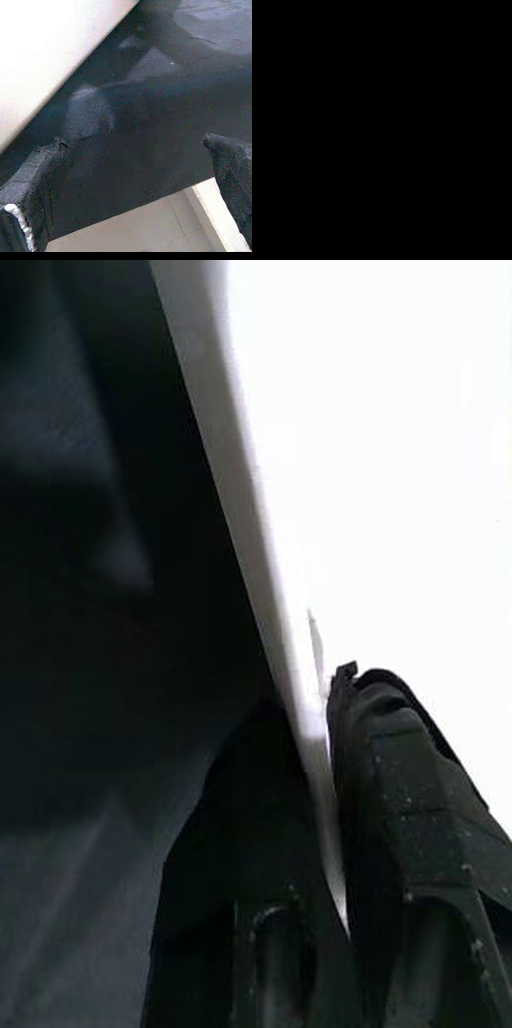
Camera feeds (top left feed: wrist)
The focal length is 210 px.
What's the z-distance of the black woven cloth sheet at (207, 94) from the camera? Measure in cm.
About 15.8 cm.
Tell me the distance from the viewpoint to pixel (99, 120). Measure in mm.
About 134 mm.
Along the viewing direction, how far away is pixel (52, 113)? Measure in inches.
About 4.8 in.
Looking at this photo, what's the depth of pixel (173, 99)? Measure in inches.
About 5.8 in.
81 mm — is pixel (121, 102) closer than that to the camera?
Nope.
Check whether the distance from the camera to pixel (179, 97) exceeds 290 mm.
Nope.
